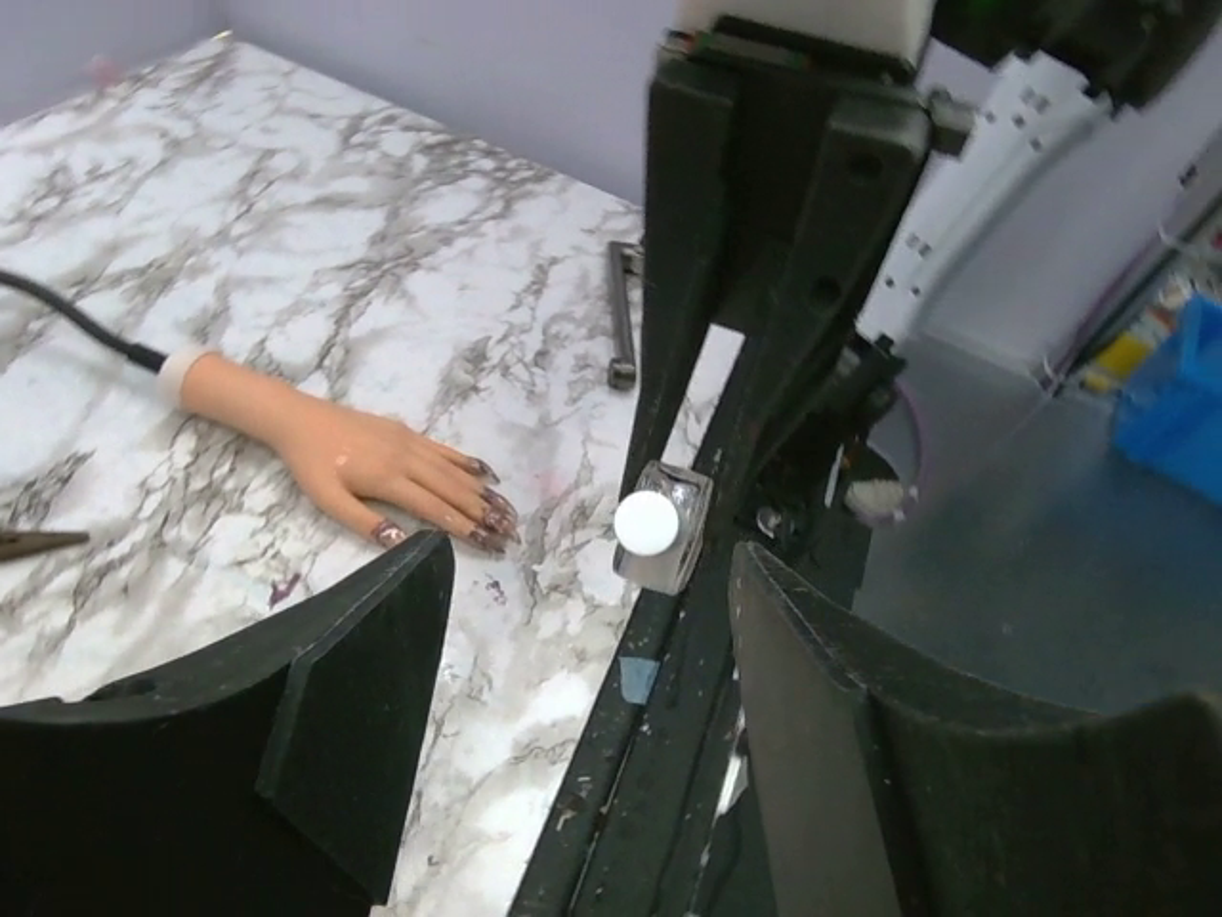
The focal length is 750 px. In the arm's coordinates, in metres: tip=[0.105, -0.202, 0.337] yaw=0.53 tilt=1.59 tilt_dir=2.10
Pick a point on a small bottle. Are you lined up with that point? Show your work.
Small bottle: pixel (663, 526)
Going straight down, the gripper lands at: (466, 897)
Gap right in the image ≈ 0.020 m
Gap up in the image ≈ 0.021 m
Image right, in the arm's axes = (cos(yaw), sin(yaw)) = (cos(0.53), sin(0.53)) = (0.863, 0.506)
Image up, in the arm's axes = (-sin(yaw), cos(yaw)) = (-0.506, 0.863)
Move = gap right × image right + gap up × image up = 0.020 × (0.863, 0.506) + 0.021 × (-0.506, 0.863) = (0.007, 0.028) m
Target = tip + move = (0.105, -0.202) + (0.007, 0.028) = (0.112, -0.174) m
Distance to move = √(0.007² + 0.028²) = 0.029 m
Lined up (within 0.02 m)? 0.029 ≥ 0.02, so no
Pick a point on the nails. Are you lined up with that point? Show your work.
Nails: pixel (487, 518)
Going straight down, the gripper lands at: (466, 897)
Gap right in the image ≈ -0.016 m (as if seen from straight overhead; perspective puts the point's pixel right of the landing spot)
Gap up in the image ≈ 0.231 m
Image right, in the arm's axes = (cos(yaw), sin(yaw)) = (cos(0.53), sin(0.53)) = (0.863, 0.506)
Image up, in the arm's axes = (-sin(yaw), cos(yaw)) = (-0.506, 0.863)
Move = gap right × image right + gap up × image up = -0.016 × (0.863, 0.506) + 0.231 × (-0.506, 0.863) = (-0.131, 0.191) m
Target = tip + move = (0.105, -0.202) + (-0.131, 0.191) = (-0.026, -0.011) m
Distance to move = √((-0.131)² + 0.191²) = 0.232 m
Lined up (within 0.02 m)? 0.232 ≥ 0.02, so no
